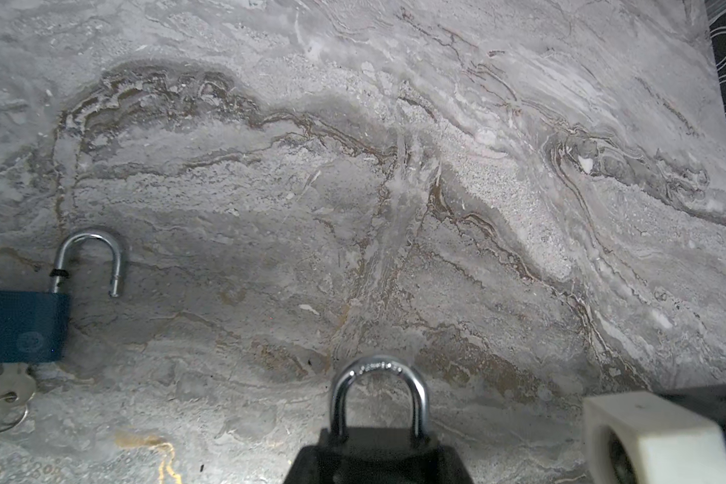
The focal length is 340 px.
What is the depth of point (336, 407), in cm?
9.2
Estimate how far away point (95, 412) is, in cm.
18.9
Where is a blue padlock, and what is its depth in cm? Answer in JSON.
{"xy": [16, 330], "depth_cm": 17.2}
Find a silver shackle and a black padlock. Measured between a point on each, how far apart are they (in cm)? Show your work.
Silver shackle: pixel (420, 391), depth ≈ 9.2 cm
Black padlock: pixel (377, 464), depth ≈ 8.3 cm
Offset in the image plane ≈ 1.8 cm
Depth offset = 9.2 - 8.3 = 0.9 cm
Total distance = √(offset in the image plane² + depth offset²) = √(1.8² + 0.9²) = 2.0 cm
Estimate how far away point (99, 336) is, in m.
0.20
